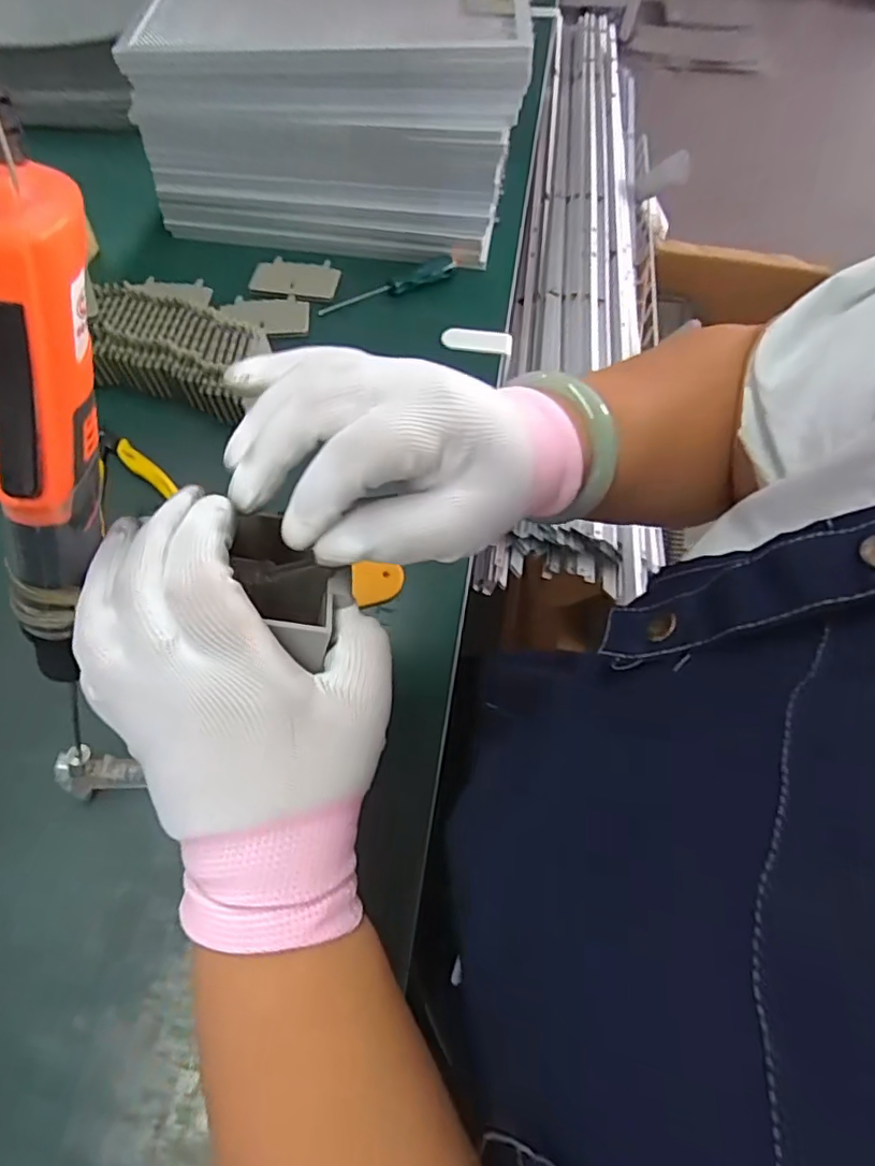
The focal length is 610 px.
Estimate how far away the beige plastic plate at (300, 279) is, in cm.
61.1
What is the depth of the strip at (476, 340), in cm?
55.3
